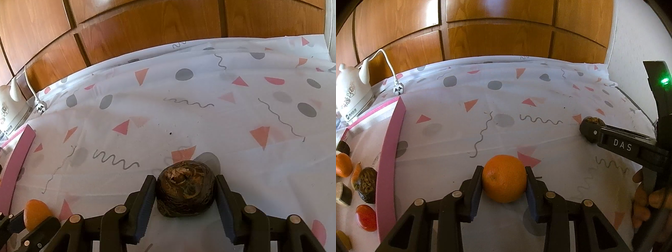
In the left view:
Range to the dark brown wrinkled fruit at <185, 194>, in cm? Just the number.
9.8
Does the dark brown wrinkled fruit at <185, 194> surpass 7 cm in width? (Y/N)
N
